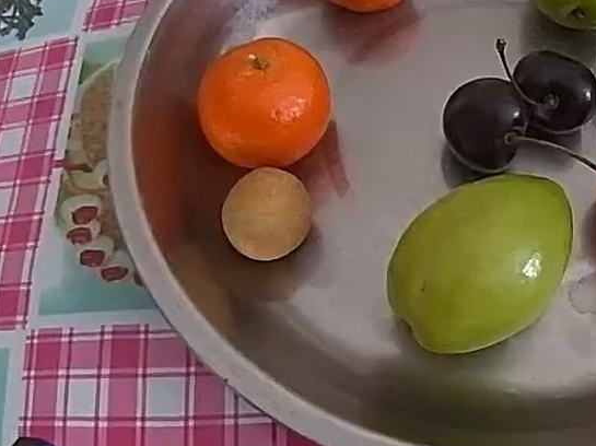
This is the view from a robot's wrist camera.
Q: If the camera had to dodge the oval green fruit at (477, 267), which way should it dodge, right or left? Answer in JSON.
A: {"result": "left"}
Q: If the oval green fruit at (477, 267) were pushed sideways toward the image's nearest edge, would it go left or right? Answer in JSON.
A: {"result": "right"}
